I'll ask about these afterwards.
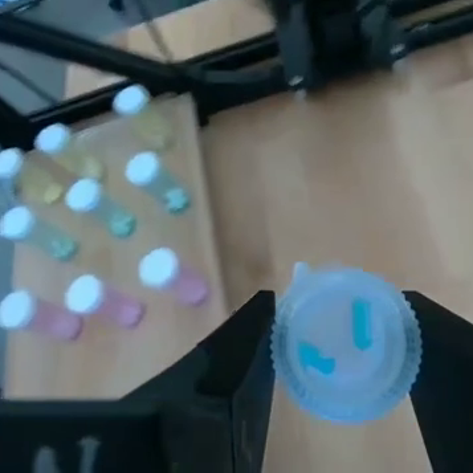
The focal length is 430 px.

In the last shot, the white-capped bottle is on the left.
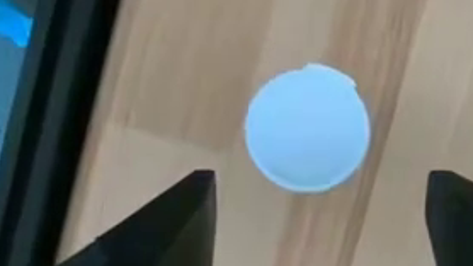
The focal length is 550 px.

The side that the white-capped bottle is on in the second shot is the right.
